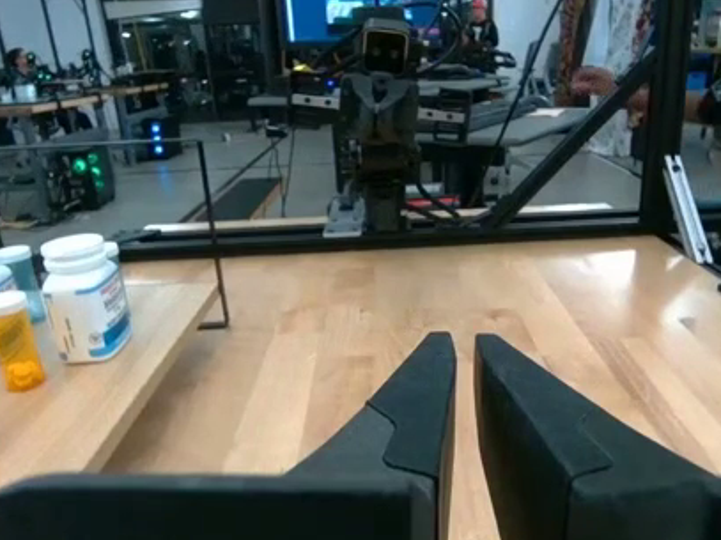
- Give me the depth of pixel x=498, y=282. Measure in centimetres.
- Roughly 62.0 centimetres from the viewpoint.
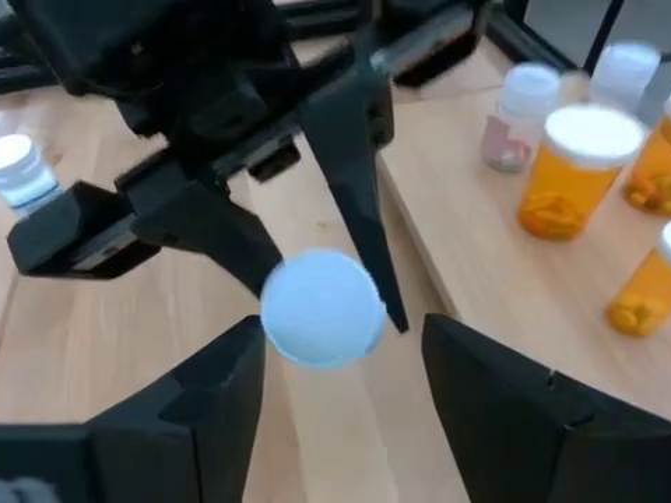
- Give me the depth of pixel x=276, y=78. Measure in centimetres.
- Roughly 14.6 centimetres from the viewpoint.
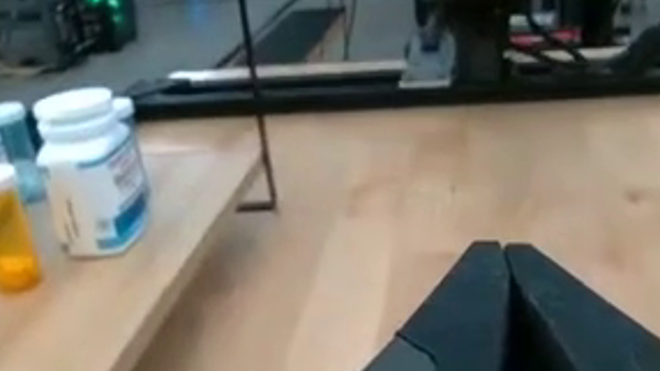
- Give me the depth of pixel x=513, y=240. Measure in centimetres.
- Roughly 46.8 centimetres from the viewpoint.
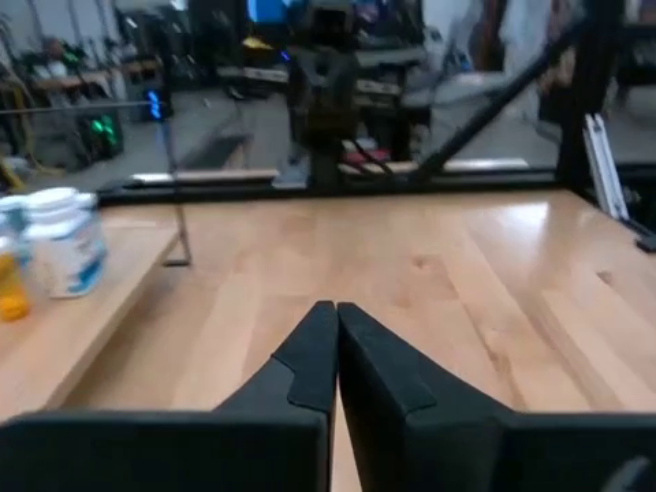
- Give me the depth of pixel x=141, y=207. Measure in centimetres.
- Roughly 67.5 centimetres from the viewpoint.
